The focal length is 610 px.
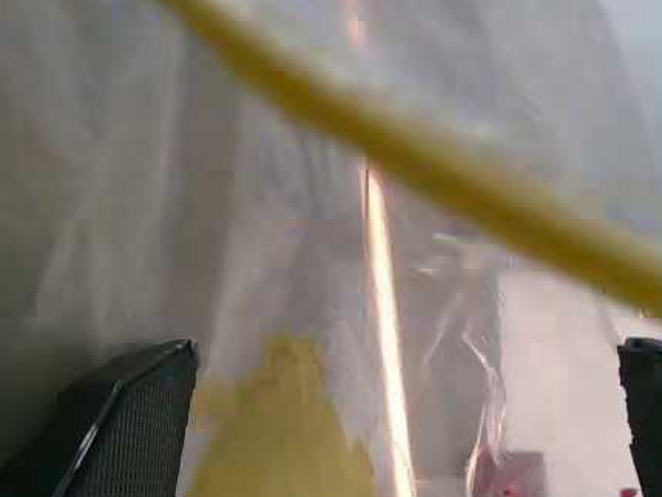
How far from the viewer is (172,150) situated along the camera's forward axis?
0.333ft

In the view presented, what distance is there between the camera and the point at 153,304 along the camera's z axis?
10.2 centimetres

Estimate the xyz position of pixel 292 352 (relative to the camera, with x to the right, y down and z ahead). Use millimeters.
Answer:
(-9, 24, 136)

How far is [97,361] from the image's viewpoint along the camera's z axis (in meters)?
0.087

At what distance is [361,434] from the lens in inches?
5.31

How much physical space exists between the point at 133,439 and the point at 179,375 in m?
0.013

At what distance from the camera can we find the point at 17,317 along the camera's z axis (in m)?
0.080

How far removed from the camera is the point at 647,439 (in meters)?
0.084

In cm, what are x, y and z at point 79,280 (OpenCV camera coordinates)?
(-3.6, 0.5, 8.7)

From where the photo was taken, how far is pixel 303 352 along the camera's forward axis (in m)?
0.137

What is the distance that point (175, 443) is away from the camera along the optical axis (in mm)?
94

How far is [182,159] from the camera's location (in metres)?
0.104

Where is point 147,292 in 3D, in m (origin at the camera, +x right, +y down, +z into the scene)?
(-0.030, 0.007, 0.099)
